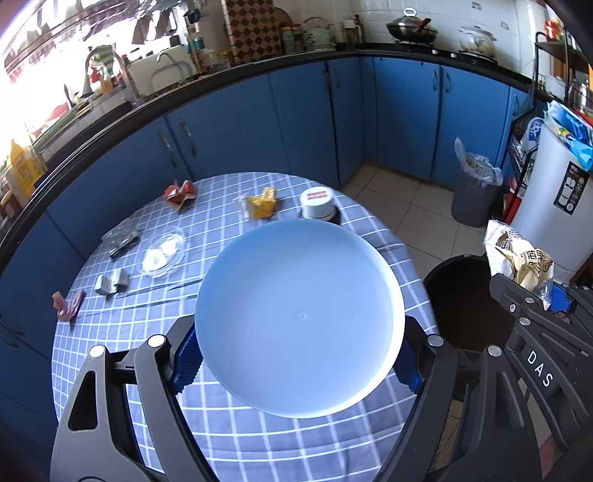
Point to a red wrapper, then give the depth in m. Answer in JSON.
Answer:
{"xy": [179, 191], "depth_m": 0.357}

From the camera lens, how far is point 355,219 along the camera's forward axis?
275 mm

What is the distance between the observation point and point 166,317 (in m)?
0.222

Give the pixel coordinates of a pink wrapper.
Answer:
(65, 314)

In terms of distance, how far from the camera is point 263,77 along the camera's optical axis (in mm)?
598

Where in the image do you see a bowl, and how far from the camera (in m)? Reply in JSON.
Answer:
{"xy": [300, 315], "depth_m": 0.072}

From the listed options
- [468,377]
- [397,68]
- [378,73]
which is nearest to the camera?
[468,377]

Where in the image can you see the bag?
(519, 255)

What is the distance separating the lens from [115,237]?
321 millimetres

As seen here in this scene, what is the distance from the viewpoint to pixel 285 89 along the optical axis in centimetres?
69.1

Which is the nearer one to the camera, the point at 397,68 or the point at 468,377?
the point at 468,377

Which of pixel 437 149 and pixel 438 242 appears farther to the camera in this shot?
pixel 437 149

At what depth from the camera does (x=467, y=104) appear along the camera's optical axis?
737 mm

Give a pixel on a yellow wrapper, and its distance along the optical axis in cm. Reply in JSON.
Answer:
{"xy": [261, 202], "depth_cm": 30.4}

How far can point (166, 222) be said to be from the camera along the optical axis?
0.346m

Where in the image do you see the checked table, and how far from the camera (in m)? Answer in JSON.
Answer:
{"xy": [111, 333], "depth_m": 0.210}

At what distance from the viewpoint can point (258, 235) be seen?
8.4cm

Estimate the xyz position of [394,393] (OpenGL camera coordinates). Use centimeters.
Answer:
(7.9, -12.4, -14.0)

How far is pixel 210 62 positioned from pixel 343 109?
70.7 centimetres

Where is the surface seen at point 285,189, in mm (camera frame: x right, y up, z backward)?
(-16, 75, -342)

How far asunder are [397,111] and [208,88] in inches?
39.88

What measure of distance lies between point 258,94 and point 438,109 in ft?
2.973

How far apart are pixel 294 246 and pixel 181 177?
1.895ft
